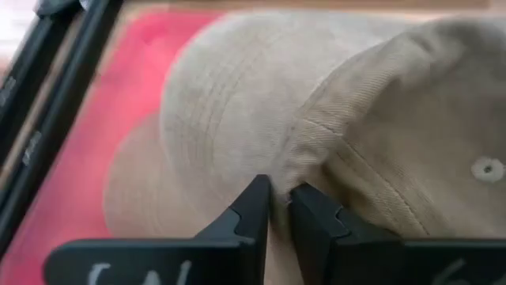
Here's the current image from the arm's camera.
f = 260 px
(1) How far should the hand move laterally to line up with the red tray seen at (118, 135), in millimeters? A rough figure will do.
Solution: left 122 mm
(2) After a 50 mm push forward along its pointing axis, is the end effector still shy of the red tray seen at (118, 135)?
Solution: yep
